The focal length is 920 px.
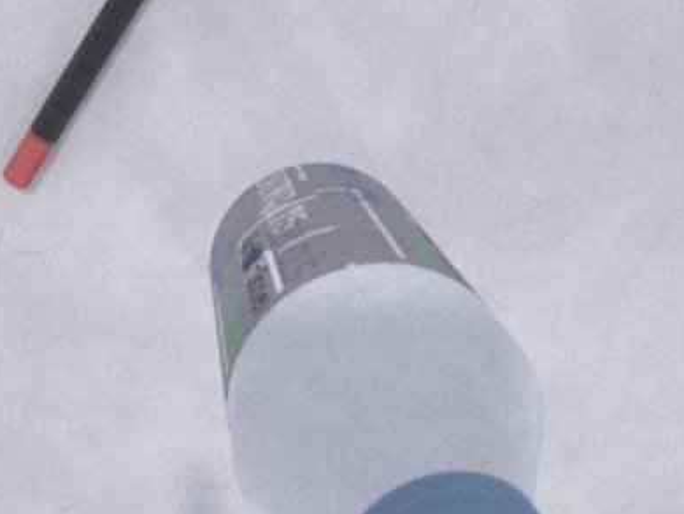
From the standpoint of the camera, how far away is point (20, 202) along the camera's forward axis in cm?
23.6

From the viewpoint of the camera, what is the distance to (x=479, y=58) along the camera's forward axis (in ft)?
0.804

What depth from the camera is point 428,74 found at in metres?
0.244

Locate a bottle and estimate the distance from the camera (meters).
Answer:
[388, 428], 0.132 meters

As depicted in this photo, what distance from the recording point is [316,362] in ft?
0.469

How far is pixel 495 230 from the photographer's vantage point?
26.3 cm

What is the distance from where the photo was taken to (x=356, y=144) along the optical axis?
9.72 inches

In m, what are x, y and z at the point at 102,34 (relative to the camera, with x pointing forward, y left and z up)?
(0.219, 0.058, 0.054)

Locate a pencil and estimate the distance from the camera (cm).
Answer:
(118,11), 21.8 cm

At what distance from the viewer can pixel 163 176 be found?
24.0 centimetres

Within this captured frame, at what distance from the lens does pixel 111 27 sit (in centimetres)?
21.9

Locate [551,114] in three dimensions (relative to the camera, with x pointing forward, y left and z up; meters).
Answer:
(0.254, -0.057, 0.039)
